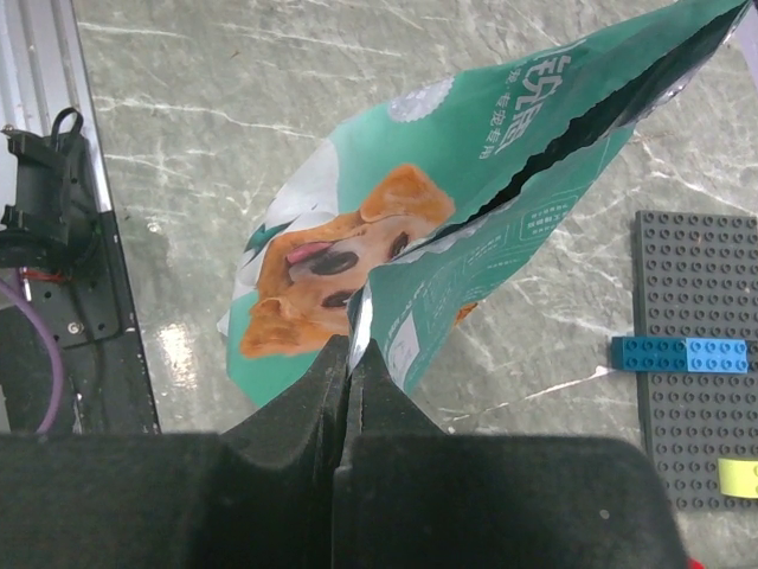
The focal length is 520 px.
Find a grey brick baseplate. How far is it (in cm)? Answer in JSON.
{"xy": [707, 415], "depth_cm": 48.8}
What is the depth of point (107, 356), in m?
0.46
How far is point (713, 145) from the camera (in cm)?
55.8
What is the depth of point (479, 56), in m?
0.55
